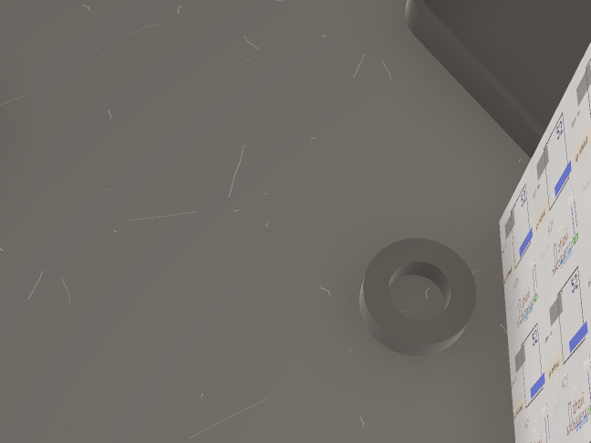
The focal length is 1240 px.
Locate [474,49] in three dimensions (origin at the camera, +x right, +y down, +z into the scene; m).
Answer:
(0.103, -0.099, 0.714)

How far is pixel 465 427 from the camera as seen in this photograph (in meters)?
0.628

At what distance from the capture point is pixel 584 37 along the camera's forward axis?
0.721 metres

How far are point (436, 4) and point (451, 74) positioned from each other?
4.6cm

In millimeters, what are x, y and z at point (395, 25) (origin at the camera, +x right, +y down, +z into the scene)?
(58, -114, 721)

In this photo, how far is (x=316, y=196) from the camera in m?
0.675

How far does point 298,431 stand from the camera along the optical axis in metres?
0.622

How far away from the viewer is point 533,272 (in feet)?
1.953

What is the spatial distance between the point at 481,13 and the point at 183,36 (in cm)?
17.4

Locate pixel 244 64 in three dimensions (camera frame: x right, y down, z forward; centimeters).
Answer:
(-2.9, -9.0, 70.6)

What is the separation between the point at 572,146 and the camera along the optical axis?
53.1cm

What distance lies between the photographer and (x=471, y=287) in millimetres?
638

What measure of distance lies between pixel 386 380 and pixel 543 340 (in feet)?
0.313

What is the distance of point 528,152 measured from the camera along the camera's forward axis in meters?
0.689

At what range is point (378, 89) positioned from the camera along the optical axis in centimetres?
70.3

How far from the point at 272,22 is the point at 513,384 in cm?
24.9
